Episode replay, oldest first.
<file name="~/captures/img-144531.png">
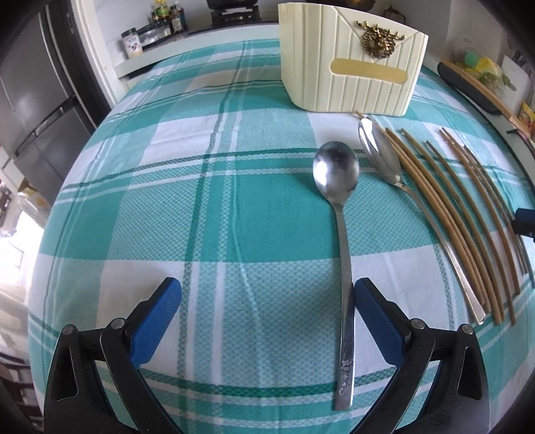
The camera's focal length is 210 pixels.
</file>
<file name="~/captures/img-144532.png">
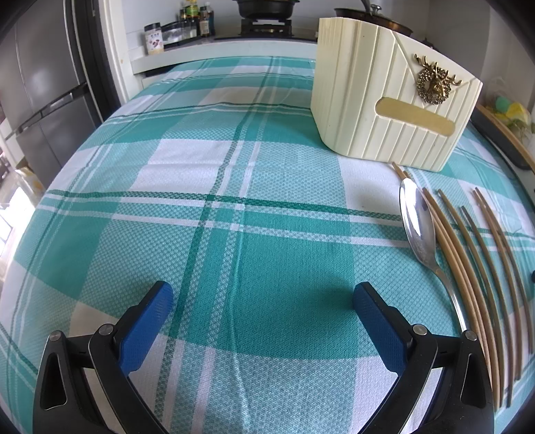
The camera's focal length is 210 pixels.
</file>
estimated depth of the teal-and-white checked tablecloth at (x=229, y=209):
142 millimeters
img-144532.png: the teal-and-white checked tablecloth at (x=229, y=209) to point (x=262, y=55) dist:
524 millimeters
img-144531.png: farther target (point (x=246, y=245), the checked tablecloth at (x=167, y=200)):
the checked tablecloth at (x=167, y=200)
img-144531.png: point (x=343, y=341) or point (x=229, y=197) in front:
point (x=343, y=341)
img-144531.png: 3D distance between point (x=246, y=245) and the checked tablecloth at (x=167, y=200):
76 millimeters
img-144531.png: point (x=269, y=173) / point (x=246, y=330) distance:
113 millimeters
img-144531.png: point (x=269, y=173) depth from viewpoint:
158 millimeters
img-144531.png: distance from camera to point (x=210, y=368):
90 millimeters
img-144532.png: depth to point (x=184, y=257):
119 millimeters
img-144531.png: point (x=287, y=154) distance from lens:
167 millimeters
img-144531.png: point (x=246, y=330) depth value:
102 millimeters
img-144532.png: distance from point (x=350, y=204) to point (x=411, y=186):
51 millimeters
